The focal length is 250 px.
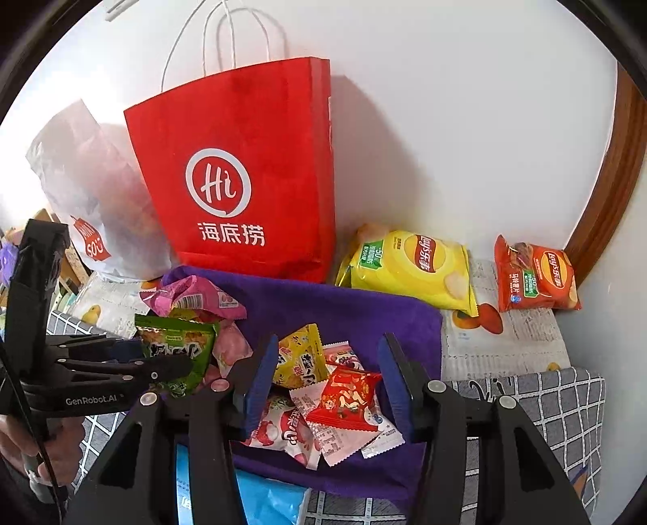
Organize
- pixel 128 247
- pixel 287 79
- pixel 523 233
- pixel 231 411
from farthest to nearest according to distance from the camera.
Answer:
1. pixel 523 233
2. pixel 128 247
3. pixel 287 79
4. pixel 231 411

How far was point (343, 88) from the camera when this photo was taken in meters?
0.232

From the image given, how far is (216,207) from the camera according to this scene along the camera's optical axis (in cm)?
25.5

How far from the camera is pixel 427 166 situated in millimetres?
291

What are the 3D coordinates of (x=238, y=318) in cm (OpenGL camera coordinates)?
(-10.9, -5.2, -28.4)

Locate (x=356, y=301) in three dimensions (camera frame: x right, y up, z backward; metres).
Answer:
(0.031, -0.030, -0.282)

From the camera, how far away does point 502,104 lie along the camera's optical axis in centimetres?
20.0

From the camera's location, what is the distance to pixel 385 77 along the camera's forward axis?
21.4cm

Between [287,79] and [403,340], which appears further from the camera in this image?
[403,340]

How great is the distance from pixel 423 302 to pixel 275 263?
7.07 inches

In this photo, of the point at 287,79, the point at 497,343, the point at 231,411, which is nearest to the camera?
the point at 231,411

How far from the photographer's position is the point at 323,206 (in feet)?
0.840

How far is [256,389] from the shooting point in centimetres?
7.8

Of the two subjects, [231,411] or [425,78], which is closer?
[231,411]

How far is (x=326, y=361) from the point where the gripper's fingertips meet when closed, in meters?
0.113

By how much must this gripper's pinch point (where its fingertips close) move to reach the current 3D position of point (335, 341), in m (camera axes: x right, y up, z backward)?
(0.006, -0.038, -0.140)

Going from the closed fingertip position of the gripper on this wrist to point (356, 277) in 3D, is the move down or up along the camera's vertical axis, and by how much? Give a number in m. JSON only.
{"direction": "up", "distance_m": 0.033}

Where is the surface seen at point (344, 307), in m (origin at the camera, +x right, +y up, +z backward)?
(0.018, -0.037, -0.285)

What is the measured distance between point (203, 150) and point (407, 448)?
33.4cm

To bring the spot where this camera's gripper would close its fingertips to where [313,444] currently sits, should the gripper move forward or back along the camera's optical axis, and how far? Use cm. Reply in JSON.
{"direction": "forward", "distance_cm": 4.9}

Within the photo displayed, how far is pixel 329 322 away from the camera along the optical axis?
0.936ft

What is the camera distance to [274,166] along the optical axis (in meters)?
0.209

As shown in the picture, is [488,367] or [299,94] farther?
[488,367]

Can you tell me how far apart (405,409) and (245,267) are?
0.921 ft

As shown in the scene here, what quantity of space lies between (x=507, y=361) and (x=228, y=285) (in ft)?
1.215

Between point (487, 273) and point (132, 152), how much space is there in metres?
0.605

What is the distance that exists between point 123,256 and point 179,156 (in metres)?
0.199
